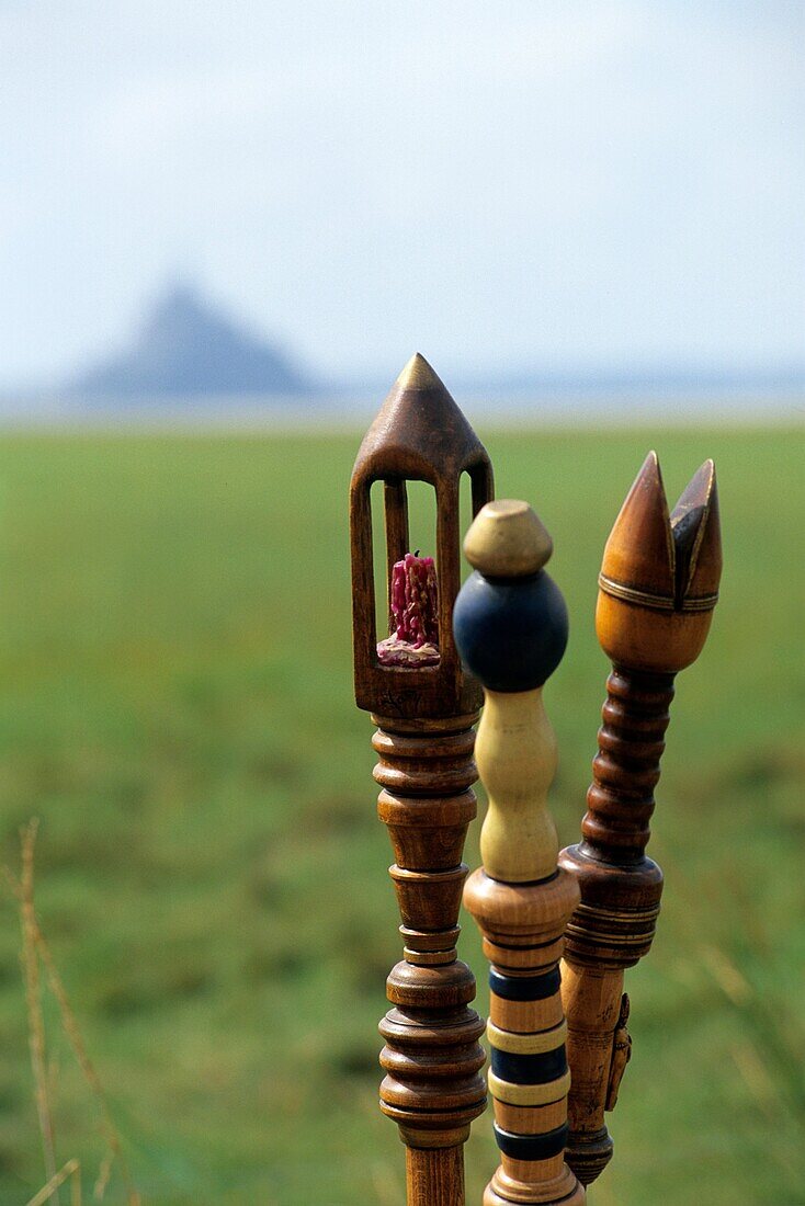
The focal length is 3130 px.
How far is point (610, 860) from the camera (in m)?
1.30
